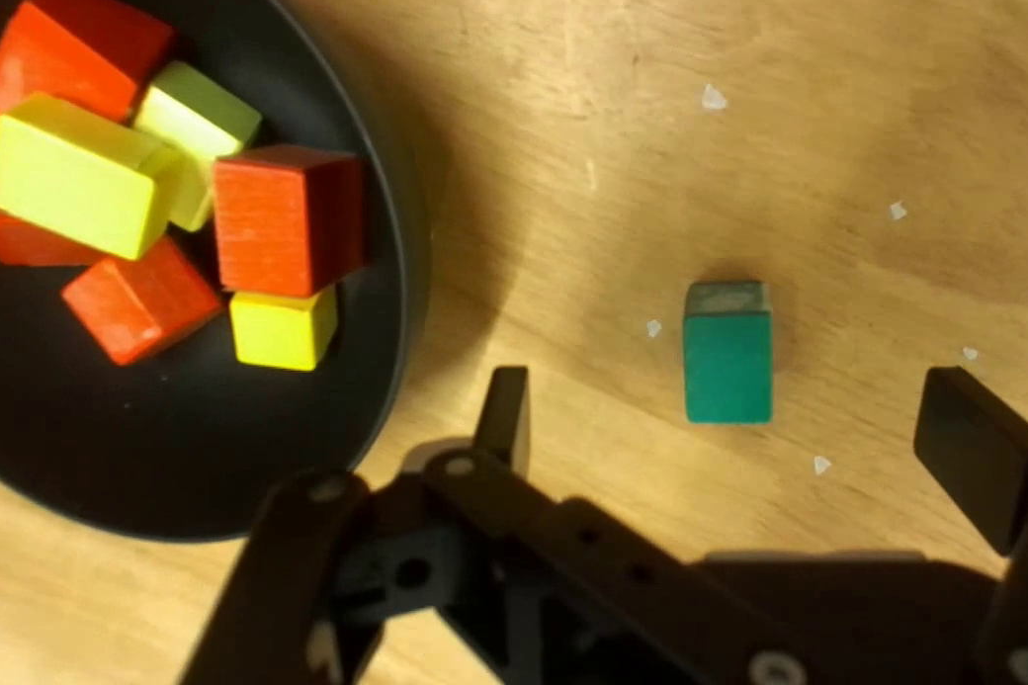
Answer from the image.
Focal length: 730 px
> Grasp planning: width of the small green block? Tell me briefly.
Somewhere near 2.4 cm.
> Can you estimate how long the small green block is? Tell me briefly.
4.4 cm or so.
